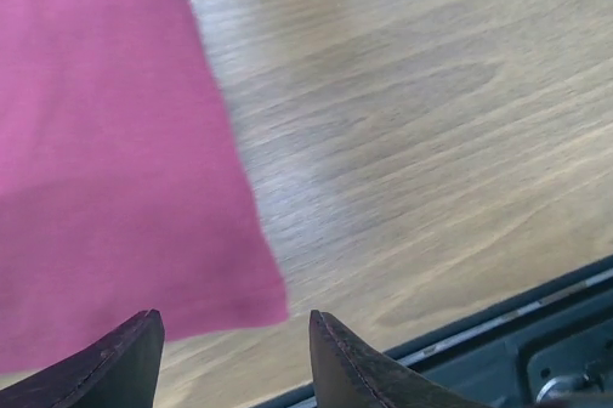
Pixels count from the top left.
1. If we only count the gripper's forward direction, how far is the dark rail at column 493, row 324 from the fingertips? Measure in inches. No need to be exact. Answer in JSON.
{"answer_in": 2}
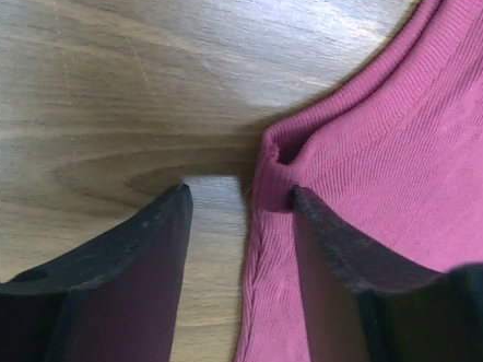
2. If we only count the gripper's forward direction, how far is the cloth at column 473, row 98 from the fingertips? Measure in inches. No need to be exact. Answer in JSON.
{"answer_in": 2}
